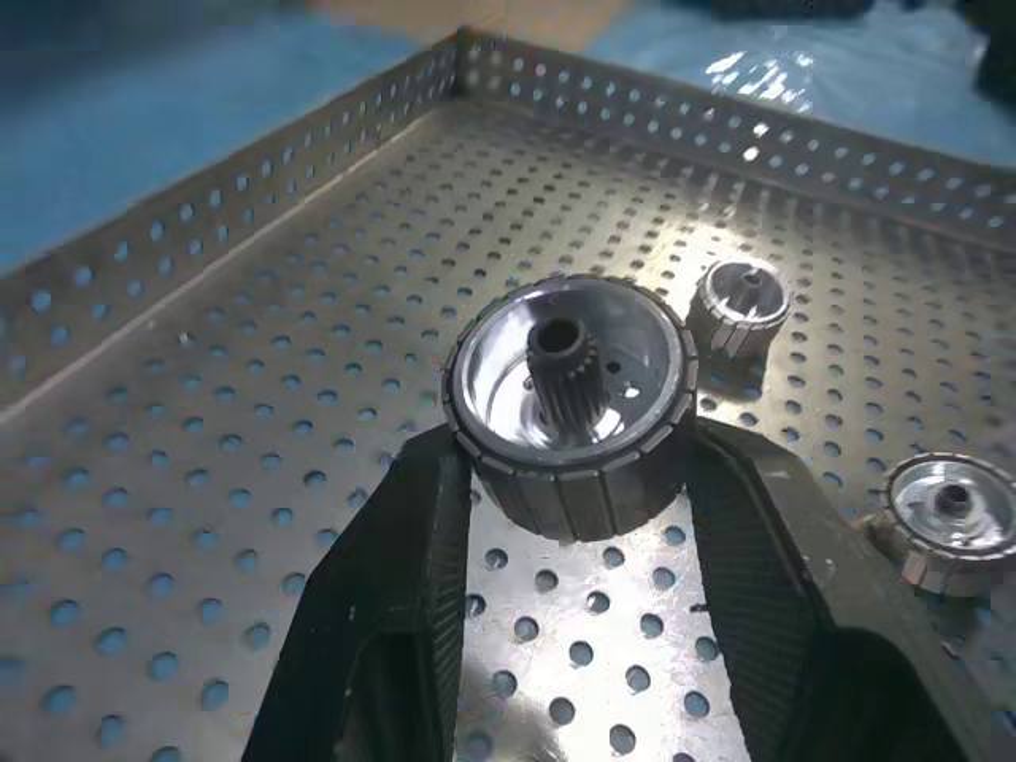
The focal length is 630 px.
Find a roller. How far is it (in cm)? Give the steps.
Position in the image: (569, 416)
Opposite edges: (569, 277), (569, 540)
Apparent size = 540 − 277 = 263 px
Actual size ≈ 4.3 cm
Depth = focal length × actual size ÷ apparent size = 630 × 4.3 ÷ 263 = 10.3 cm
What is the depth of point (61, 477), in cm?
17.0
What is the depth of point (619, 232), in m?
0.290
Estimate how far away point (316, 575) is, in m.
0.070
